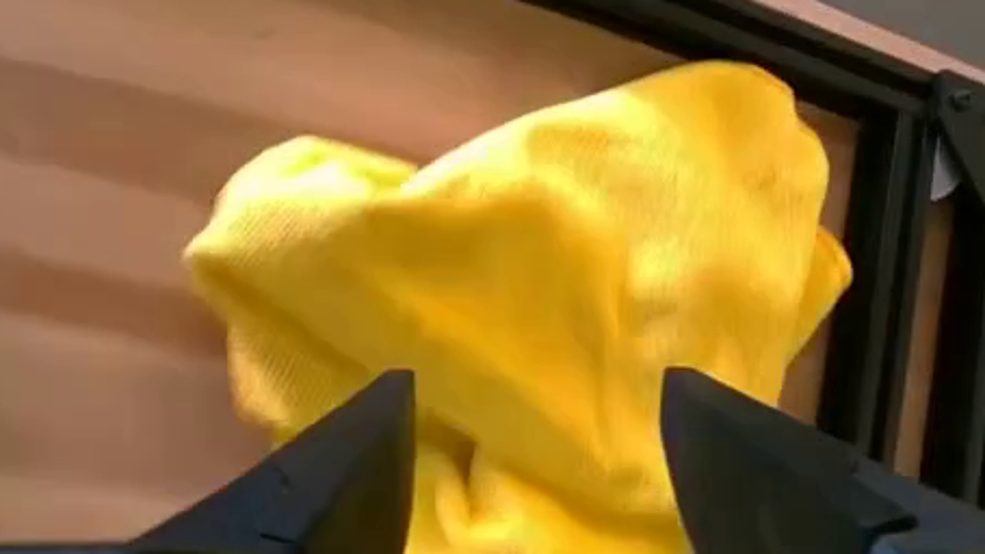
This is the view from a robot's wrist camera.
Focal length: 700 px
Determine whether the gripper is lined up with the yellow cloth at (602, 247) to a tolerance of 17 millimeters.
No

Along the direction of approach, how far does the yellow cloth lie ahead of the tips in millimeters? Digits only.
113

